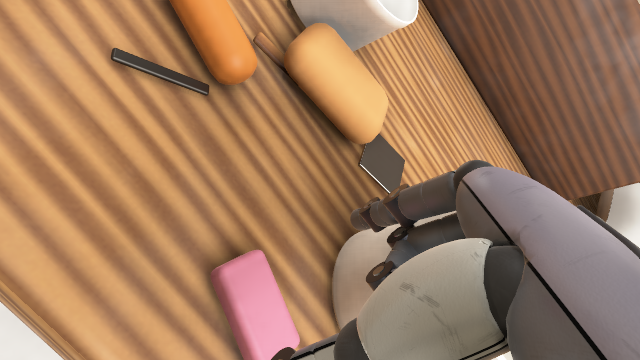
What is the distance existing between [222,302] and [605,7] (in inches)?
19.00

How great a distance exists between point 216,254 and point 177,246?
1.9cm

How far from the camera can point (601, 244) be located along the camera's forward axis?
0.217ft

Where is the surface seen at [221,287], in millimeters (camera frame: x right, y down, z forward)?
(-43, 47, 158)

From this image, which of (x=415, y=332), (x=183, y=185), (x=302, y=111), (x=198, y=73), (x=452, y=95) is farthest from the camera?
(x=452, y=95)

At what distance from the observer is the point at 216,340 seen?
0.522 ft

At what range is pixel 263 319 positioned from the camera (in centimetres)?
16.2

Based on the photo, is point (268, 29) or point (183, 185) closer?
point (183, 185)

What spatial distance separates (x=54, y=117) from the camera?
5.74 inches

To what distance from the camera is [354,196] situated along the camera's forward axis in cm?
25.3

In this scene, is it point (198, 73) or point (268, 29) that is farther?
point (268, 29)

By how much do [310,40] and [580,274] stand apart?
20.0 centimetres

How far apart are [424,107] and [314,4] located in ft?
0.554

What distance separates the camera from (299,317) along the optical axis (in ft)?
0.627

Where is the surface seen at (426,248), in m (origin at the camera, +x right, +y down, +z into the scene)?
(0.041, 0.026, 0.139)

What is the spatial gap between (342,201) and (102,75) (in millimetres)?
152

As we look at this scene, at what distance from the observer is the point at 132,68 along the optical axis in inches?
6.89

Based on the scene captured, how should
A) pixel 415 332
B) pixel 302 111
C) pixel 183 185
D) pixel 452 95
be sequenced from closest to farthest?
1. pixel 415 332
2. pixel 183 185
3. pixel 302 111
4. pixel 452 95

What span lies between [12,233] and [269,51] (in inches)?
6.68

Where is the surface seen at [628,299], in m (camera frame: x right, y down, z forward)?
(0.047, 0.018, 0.055)

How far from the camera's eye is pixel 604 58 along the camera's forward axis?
0.415 metres

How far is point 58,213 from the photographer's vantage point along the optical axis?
0.136 metres

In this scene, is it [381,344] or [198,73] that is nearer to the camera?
[381,344]
